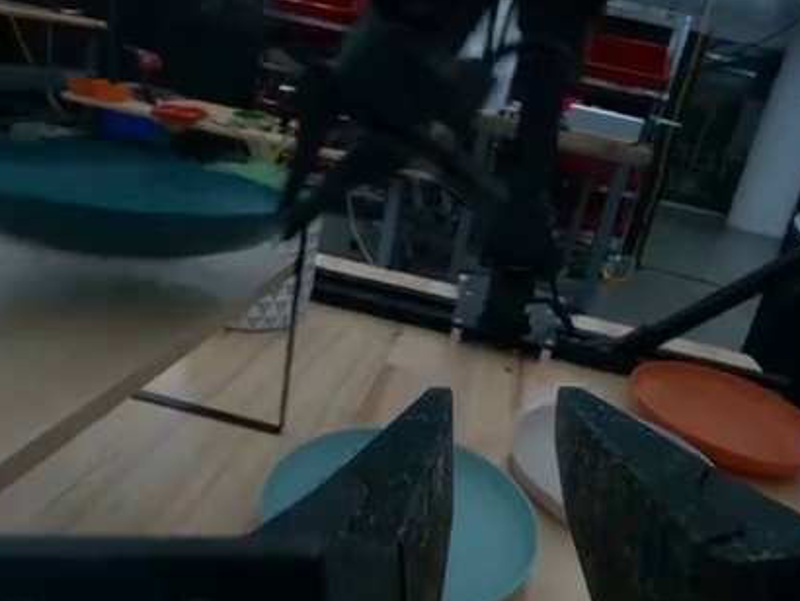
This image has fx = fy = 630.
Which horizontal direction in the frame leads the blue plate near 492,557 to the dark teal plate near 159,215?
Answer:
left
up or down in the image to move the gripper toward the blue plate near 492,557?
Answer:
down
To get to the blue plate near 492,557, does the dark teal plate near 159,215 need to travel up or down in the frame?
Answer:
down
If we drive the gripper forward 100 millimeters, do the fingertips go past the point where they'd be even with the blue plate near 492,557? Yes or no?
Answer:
No.
